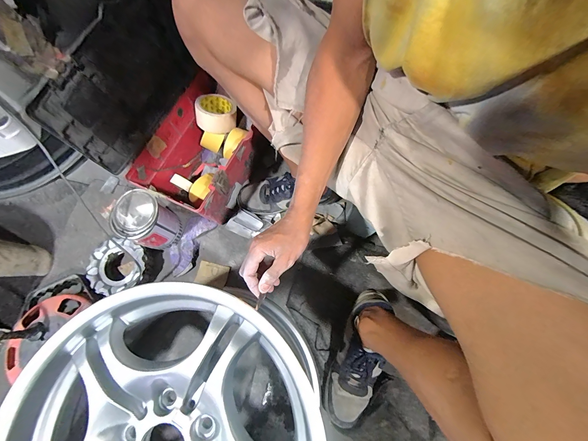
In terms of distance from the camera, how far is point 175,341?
0.591 meters

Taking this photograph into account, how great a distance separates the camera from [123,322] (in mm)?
427

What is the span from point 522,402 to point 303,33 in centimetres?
45.5

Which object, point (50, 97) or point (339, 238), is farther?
point (339, 238)

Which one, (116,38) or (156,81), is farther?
(156,81)

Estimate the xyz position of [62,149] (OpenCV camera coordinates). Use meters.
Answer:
(-0.619, -0.188, 0.682)

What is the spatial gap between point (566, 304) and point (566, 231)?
90 mm

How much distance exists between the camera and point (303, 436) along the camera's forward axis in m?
0.365

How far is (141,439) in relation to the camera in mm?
368

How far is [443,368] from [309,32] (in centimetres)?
46.2

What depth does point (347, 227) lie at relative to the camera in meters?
0.654

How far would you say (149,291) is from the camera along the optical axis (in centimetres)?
40.4

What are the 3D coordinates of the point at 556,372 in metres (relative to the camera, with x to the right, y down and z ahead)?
(0.187, 0.108, 0.182)

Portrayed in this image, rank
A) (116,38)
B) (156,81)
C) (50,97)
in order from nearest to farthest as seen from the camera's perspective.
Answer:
(50,97), (116,38), (156,81)

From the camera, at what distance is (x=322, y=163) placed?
0.366m

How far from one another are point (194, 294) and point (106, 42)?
0.455 m

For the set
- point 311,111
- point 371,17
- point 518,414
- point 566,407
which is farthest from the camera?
point 311,111

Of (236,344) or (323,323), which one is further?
(323,323)

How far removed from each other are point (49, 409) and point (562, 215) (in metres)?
0.730

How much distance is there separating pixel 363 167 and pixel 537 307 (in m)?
0.246

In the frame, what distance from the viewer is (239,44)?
1.202 ft

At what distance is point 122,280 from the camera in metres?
0.592

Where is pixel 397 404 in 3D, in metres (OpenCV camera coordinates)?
(0.217, 0.386, 0.535)
